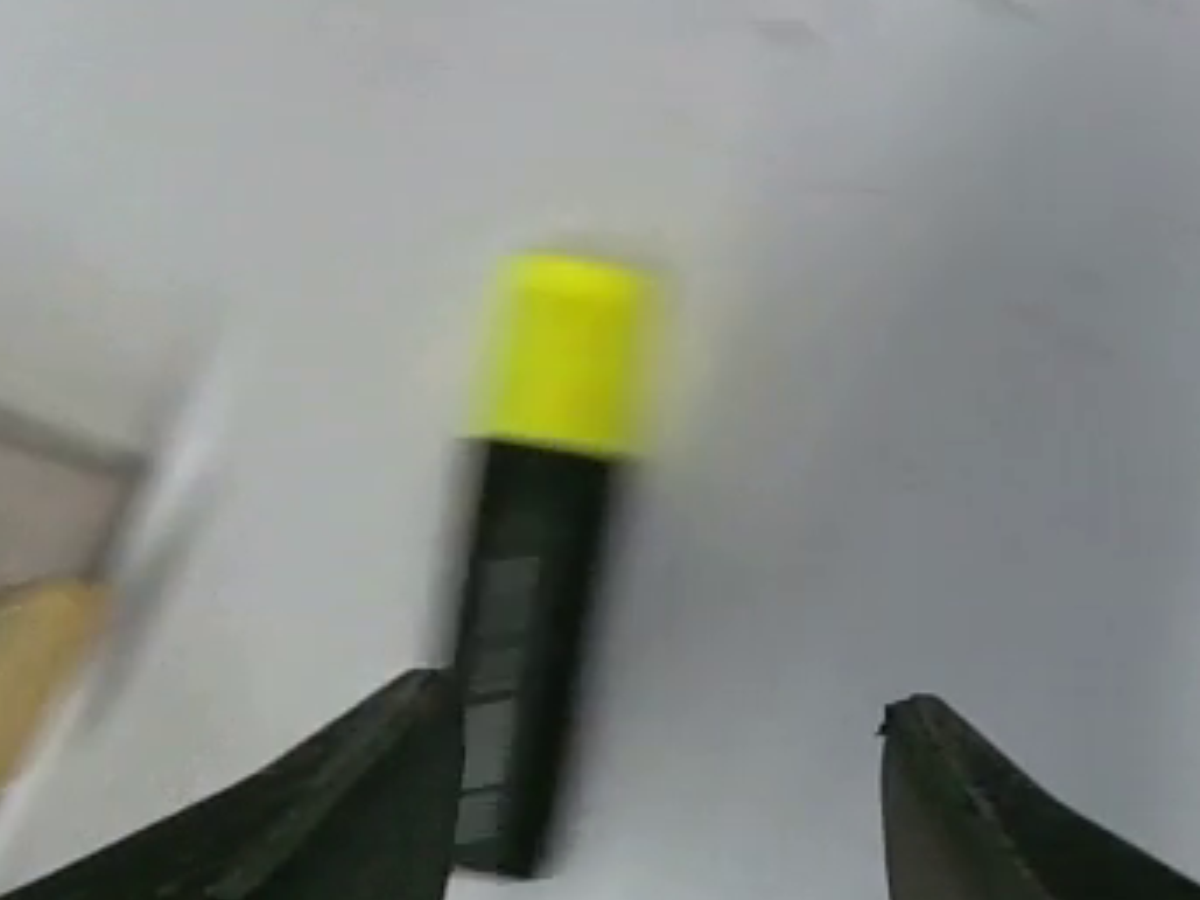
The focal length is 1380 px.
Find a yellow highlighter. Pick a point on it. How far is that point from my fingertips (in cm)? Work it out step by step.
Where the fingertips would meet: pixel (664, 717), depth ~ 14.9 cm
Yellow highlighter: pixel (540, 586), depth ~ 23.0 cm
Forward = object depth - fingertip depth = 23.0 - 14.9 = 8.1 cm
Right of the fingertips ~ -2.4 cm
Down from the fingertips ~ -1.3 cm
Straight-line distance = sqrt(forward**2 + right**2 + down**2) = sqrt(8.1**2 + (-2.4)**2 + (-1.3)**2) = 8.5 cm
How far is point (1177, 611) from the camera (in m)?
0.234
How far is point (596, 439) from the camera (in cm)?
23.1
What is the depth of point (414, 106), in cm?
25.4
